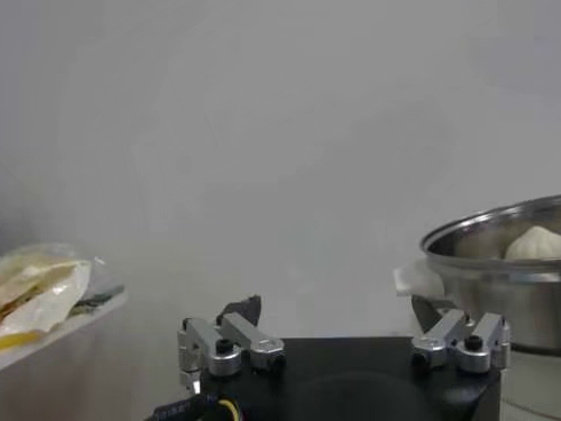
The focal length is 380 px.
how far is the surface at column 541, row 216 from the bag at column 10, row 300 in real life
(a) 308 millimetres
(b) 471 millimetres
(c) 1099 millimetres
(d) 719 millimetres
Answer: (d) 719 millimetres
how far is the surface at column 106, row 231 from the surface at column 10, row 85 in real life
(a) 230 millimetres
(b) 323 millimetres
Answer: (b) 323 millimetres
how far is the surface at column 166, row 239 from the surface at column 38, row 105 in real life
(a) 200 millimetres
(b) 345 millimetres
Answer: (b) 345 millimetres
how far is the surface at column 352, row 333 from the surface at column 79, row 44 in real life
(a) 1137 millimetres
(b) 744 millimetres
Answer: (b) 744 millimetres
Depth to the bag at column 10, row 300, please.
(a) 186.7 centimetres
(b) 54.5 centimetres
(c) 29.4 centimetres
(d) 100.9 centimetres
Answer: (b) 54.5 centimetres
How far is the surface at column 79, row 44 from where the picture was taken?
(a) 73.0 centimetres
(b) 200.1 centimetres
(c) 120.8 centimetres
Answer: (a) 73.0 centimetres
